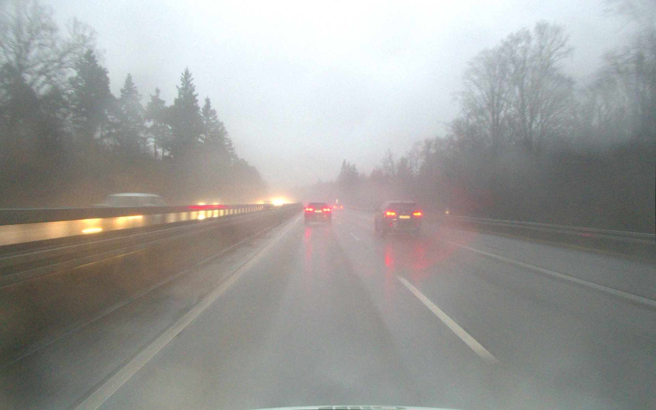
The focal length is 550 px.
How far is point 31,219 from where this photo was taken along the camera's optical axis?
23.6ft

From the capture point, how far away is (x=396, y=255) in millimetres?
24253

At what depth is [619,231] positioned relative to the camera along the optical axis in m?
25.5

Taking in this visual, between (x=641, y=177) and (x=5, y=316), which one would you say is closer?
(x=5, y=316)

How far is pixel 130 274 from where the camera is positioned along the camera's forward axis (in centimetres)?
885

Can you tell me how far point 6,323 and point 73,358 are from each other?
82 cm

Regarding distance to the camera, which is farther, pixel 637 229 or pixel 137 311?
pixel 637 229

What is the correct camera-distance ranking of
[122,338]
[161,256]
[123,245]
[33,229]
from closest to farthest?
[122,338] → [33,229] → [123,245] → [161,256]

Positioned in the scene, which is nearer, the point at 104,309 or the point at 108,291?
the point at 104,309

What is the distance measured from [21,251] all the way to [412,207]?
60.7ft

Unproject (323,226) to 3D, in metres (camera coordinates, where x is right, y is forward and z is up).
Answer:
(-0.63, 36.48, -1.56)

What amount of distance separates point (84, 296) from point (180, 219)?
914 cm

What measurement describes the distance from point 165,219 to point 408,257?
12902 mm

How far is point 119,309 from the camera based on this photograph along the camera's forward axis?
7.43 metres

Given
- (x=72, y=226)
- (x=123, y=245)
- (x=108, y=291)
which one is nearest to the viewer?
(x=108, y=291)

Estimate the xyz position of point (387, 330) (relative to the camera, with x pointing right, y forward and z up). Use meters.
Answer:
(0.66, 6.75, -1.50)

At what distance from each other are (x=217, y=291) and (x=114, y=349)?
12.2ft

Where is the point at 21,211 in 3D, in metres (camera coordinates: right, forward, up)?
(-3.87, 6.84, -0.12)

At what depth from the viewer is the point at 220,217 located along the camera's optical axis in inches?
877

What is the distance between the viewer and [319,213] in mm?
36476

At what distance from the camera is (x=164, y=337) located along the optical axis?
20.5ft

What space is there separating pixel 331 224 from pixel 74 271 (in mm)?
28023

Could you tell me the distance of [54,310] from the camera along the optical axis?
19.0ft
